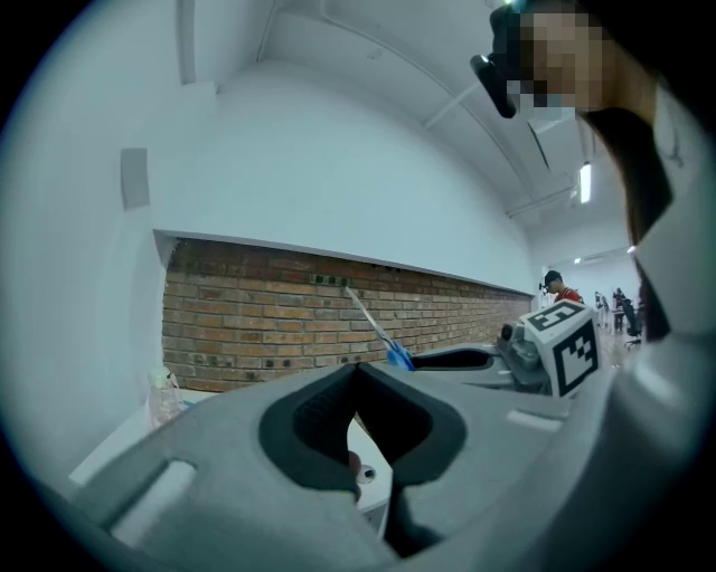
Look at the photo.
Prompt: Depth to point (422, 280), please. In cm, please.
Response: 118.5 centimetres

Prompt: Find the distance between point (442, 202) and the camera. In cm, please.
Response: 123.7 centimetres

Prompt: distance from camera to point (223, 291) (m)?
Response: 0.632 metres

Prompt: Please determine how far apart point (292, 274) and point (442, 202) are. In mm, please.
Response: 1278 millimetres

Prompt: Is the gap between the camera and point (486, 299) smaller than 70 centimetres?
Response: no

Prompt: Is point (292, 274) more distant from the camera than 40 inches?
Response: no

